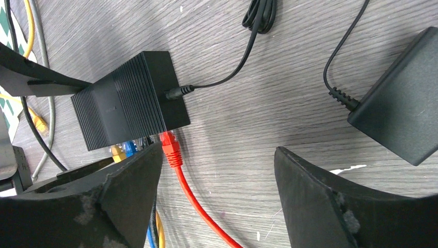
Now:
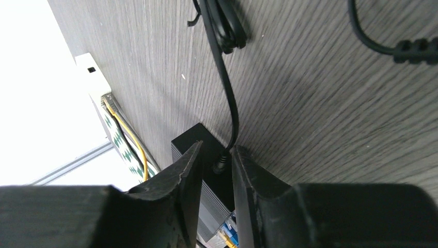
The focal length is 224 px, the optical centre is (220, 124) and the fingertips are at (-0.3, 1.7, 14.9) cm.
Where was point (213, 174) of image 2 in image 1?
[164, 97]
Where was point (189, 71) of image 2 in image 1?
[193, 10]
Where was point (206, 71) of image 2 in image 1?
[211, 22]
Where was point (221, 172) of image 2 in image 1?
[172, 99]
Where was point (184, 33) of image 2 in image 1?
out of view
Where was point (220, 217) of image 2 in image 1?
[142, 133]
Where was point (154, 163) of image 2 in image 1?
[44, 58]
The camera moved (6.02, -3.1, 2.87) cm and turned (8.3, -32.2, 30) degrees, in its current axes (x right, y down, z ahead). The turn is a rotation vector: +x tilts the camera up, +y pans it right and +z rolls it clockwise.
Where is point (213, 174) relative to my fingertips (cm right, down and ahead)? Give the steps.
Same point in image 1: (164, 97)
Lens distortion: small
Without the rotation = (164, 97) rotated by (-8.3, 32.2, -30) degrees = (290, 127)
Shift in x = 290 - 213 = 77 px
Pixels from centre = 290 - 220 = 70 px
Depth = (focal length * move right - pixels from centre * move ahead) / shift = (224 * 6.02 - 70 * 2.87) / 77 = (1348.48 - 200.9) / 77 = 1147.58 / 77 = 14.9 cm
Right of the camera = (x - centre x) * depth / focal length = (213 - 220) * 14.9 / 224 = -0.5 cm
Down from the camera = (y - centre y) * depth / focal length = (174 - 124) * 14.9 / 224 = 3.3 cm
From the fingertips = (right, down, depth) - fingertips = (-0.5, 3.3, 14.9) - (-0.3, 1.7, 14.9) = (-0.2, 1.6, 0.0) cm
If I closed now, would that point be between the fingertips? yes
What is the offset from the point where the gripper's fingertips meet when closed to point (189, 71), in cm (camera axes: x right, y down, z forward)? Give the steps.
Same point in image 1: (193, 10)
Lens distortion: small
Without the rotation = (193, 10) rotated by (-8.3, 32.2, -30) degrees = (271, 41)
Shift in x = 271 - 189 = 82 px
Pixels from centre = 271 - 220 = 51 px
Depth = (focal length * move right - pixels from centre * move ahead) / shift = (224 * 6.02 - 51 * 2.87) / 82 = (1348.48 - 146.37) / 82 = 1202.11 / 82 = 14.7 cm
Right of the camera = (x - centre x) * depth / focal length = (189 - 220) * 14.7 / 224 = -2.0 cm
Down from the camera = (y - centre y) * depth / focal length = (71 - 124) * 14.7 / 224 = -3.5 cm
From the fingertips = (right, down, depth) - fingertips = (-2.0, -3.5, 14.7) - (-0.3, 1.7, 14.9) = (-1.7, -5.2, -0.2) cm
If I closed now, would that point be between the fingertips? no
